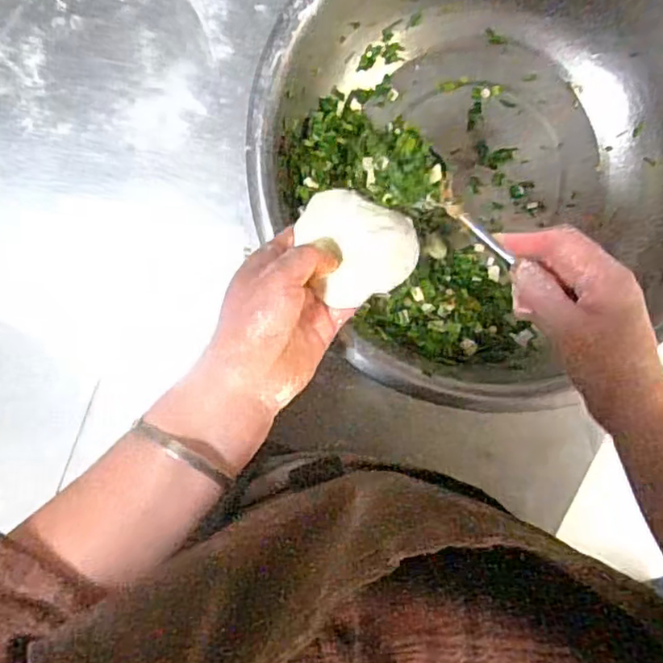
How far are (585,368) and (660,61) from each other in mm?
262

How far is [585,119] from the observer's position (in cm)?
52.7

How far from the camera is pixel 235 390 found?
1.059 ft

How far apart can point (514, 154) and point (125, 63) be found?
32.5cm

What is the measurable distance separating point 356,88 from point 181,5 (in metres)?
0.155

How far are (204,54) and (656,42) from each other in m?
0.337

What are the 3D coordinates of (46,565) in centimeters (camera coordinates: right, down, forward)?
(-12.9, 10.6, 27.6)

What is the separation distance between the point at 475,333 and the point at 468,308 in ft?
0.068

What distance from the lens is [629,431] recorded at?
348 mm

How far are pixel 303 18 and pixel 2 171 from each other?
0.283m

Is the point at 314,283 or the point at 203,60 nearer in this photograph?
the point at 314,283

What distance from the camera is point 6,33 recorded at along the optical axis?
1.653 ft

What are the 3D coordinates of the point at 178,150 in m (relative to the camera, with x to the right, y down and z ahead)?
(-0.127, -0.149, 0.519)

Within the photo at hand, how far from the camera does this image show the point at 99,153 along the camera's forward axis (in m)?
0.518

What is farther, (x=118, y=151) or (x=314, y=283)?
(x=118, y=151)

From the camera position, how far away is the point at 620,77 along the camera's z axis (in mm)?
501

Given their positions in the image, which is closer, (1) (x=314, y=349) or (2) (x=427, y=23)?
(1) (x=314, y=349)

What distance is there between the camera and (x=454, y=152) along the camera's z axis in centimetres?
53.1

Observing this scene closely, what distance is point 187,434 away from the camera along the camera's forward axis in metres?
0.314

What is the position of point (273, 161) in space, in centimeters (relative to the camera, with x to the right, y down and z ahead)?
(-4.1, -11.7, 43.6)

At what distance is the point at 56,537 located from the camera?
0.287 metres
